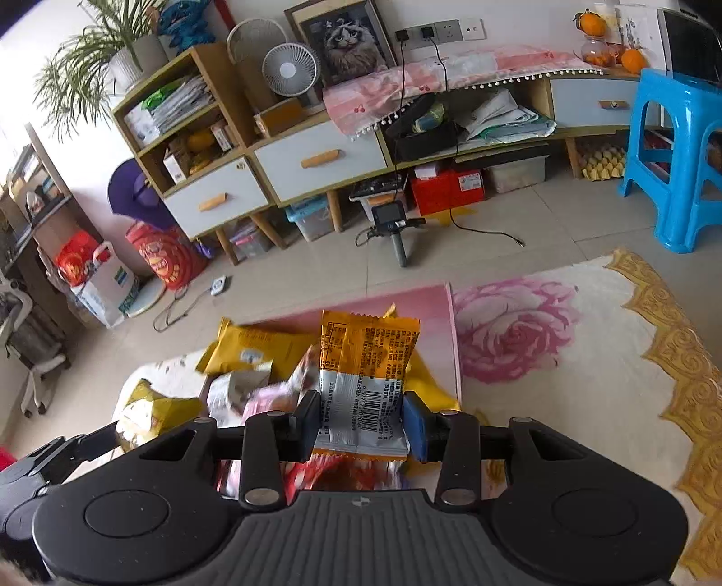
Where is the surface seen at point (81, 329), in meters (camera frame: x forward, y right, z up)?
(1.614, -1.820, -0.065)

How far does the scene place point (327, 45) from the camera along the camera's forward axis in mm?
848

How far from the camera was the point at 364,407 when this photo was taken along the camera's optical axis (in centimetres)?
12.9

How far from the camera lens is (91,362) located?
1288 mm

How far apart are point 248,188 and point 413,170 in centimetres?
53.8

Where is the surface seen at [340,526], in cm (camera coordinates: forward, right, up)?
(4.9, -0.4, -3.5)

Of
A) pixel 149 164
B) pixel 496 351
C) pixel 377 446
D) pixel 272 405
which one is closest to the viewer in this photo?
pixel 377 446

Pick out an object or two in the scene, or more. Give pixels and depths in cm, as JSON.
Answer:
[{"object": "orange-and-silver packet", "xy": [363, 383], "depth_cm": 12.9}, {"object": "flowered table", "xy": [587, 361], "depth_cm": 22.8}]

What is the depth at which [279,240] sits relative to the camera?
3.922 feet

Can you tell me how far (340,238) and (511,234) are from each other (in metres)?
0.569

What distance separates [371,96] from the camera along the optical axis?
0.796 m

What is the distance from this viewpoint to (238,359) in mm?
307

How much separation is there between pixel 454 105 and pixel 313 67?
0.448 m

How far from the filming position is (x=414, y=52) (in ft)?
2.837

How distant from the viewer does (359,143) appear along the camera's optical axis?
0.891m

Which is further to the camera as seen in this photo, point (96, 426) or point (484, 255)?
point (96, 426)

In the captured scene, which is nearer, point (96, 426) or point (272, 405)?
point (272, 405)

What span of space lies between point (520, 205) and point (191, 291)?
1.290 metres
